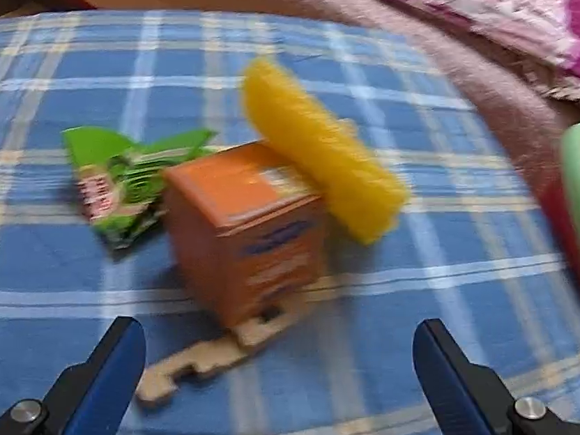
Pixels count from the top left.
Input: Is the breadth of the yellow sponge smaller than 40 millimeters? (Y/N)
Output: Y
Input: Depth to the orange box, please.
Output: 131 millimeters
